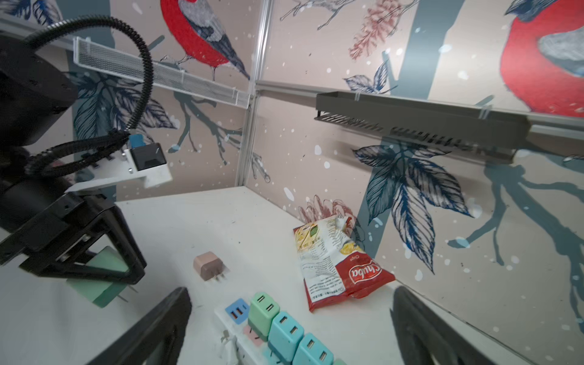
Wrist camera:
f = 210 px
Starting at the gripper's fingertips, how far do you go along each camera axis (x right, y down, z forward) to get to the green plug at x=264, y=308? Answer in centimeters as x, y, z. (-3.5, 11.7, 18.9)
